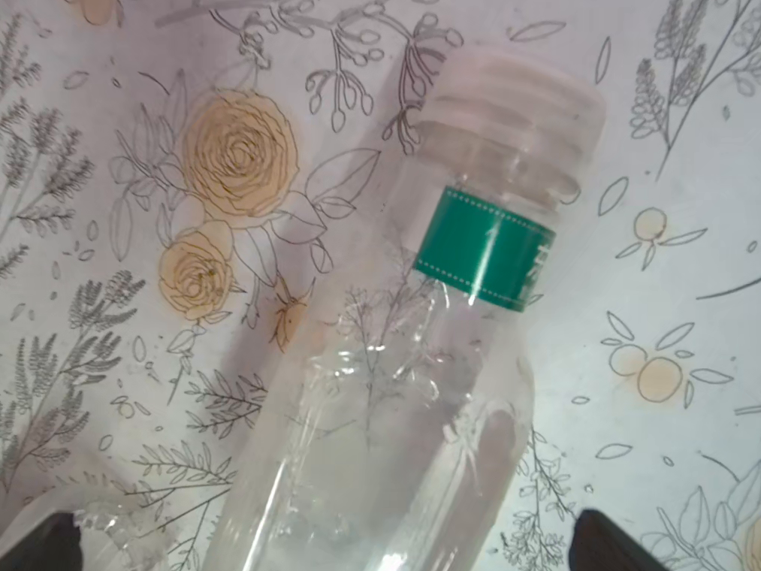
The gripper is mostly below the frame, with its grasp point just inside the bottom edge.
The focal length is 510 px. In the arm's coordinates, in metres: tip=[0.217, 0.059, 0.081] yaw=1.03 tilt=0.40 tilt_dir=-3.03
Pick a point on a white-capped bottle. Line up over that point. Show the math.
White-capped bottle: pixel (392, 430)
Where the gripper would land: (338, 493)
Error right in the picture ≈ 0.011 m
Error up in the picture ≈ 0.014 m
Picture right, in the arm's axes = (cos(yaw), sin(yaw)) = (cos(1.03), sin(1.03)) = (0.515, 0.857)
Picture up, in the arm's axes = (-sin(yaw), cos(yaw)) = (-0.857, 0.515)
Move = error right × picture right + error up × picture up = 0.011 × (0.515, 0.857) + 0.014 × (-0.857, 0.515) = (-0.006, 0.017) m
New position = tip + move = (0.217, 0.059) + (-0.006, 0.017) = (0.211, 0.076) m
Length of the move = √((-0.006)² + 0.017²) = 0.018 m
Lined up before the move (within 0.02 m)? 0.018 < 0.02, so yes
